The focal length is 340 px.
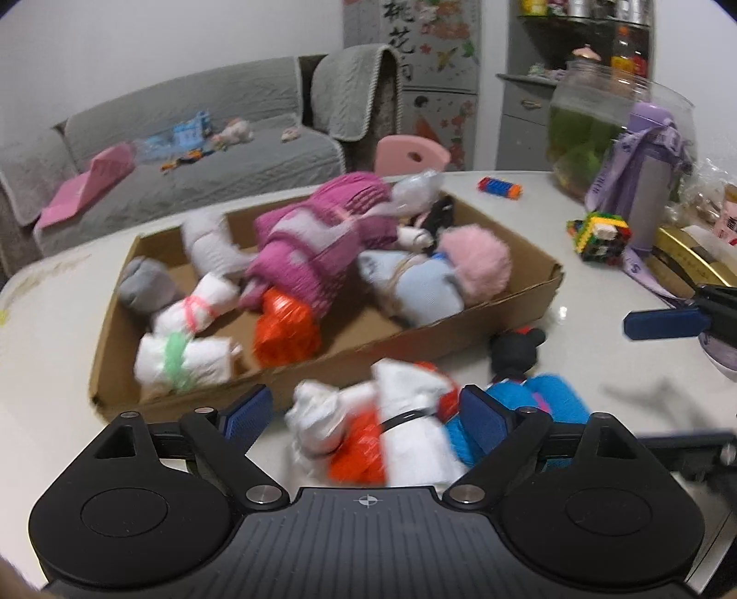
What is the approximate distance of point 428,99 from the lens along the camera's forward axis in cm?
124.0

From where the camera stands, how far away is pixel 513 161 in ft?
4.131

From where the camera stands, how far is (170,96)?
1.120m

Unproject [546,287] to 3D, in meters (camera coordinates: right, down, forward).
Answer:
(0.126, -0.020, 0.222)

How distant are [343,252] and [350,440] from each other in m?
0.125

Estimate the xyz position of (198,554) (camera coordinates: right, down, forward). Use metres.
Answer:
(-0.028, 0.040, 0.042)

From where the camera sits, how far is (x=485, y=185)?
488 mm

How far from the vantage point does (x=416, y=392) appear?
0.463 ft

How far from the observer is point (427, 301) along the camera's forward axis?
8.48 inches

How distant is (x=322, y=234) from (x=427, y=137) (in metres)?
1.370

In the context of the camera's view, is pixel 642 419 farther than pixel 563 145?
No

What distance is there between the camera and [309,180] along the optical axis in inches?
42.18

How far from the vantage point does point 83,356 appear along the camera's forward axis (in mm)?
227

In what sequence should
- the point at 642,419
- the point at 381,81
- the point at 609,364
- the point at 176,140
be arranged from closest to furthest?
the point at 642,419 → the point at 609,364 → the point at 381,81 → the point at 176,140

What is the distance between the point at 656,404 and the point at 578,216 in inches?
14.03

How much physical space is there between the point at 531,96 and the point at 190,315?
4.549ft

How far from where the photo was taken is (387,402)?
0.457ft

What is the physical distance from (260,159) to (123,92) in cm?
98.3

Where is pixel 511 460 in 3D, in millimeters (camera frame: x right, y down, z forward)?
(32, 33, 70)

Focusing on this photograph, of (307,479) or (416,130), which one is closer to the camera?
(307,479)

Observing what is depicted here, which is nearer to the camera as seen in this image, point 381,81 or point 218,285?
point 218,285

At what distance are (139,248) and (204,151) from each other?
1040mm

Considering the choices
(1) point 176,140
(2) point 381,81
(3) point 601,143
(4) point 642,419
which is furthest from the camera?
(1) point 176,140
